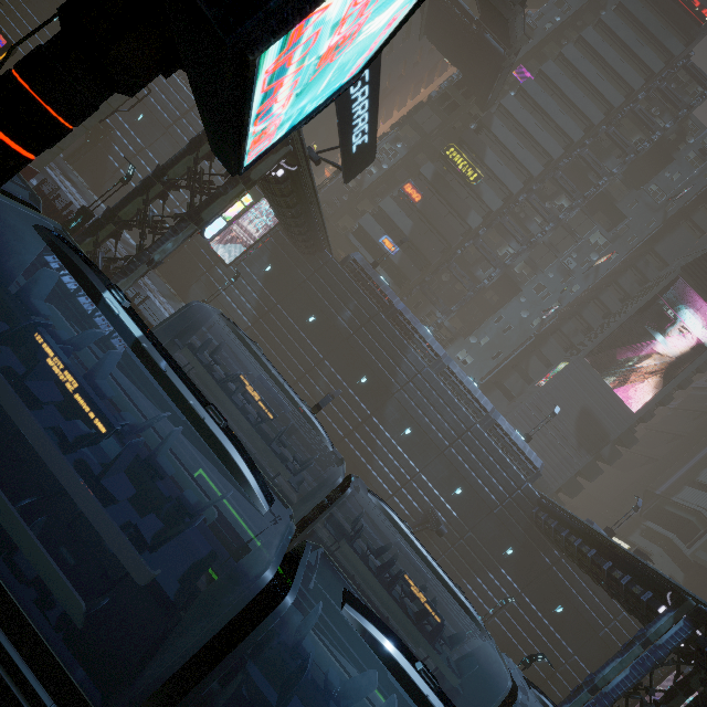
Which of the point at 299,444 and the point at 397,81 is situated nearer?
the point at 299,444

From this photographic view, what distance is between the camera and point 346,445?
28.6 m

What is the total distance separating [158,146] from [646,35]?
54.2 metres

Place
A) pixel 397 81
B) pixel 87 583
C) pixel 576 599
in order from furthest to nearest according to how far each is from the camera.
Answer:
pixel 397 81
pixel 576 599
pixel 87 583

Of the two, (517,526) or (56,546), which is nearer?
(56,546)

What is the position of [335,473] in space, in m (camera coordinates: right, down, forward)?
(-0.67, 4.42, 13.02)

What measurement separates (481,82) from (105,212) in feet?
135

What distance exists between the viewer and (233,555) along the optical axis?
11.3 meters

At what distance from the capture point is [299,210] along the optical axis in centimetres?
2211

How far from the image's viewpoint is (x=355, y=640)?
36.0ft

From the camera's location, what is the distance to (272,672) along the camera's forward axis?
19.9 ft

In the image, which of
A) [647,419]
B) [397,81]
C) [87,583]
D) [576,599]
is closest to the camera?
[87,583]

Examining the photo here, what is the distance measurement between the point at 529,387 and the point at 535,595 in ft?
71.7

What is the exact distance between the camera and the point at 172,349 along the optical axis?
1398 cm

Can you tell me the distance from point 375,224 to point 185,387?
3697cm

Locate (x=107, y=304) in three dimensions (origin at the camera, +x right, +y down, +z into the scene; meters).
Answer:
(-4.18, -0.84, 6.01)

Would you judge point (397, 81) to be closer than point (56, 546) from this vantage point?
No

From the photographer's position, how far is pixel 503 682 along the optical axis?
11.3m

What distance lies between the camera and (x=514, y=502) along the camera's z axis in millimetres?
28125

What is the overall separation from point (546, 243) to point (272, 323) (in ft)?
110

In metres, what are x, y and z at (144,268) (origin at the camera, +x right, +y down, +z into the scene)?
(-9.97, -4.03, 16.84)

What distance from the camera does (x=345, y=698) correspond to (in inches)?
247

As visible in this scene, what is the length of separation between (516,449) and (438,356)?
9766mm
